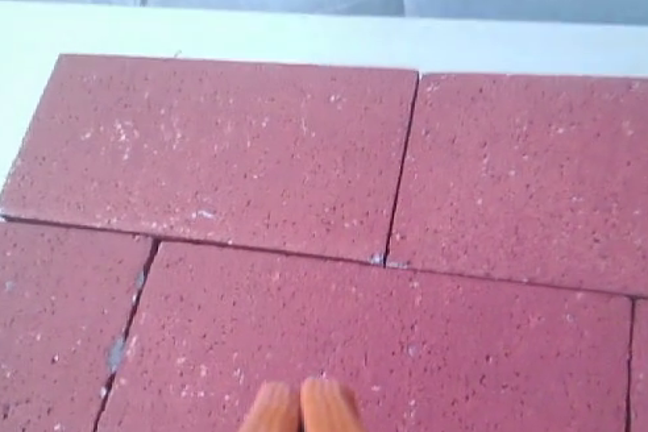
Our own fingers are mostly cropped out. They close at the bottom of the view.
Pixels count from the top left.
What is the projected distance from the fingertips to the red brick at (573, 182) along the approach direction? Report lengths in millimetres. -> Something like 207 mm.
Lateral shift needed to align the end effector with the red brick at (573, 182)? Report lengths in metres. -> Around 0.132 m to the right.
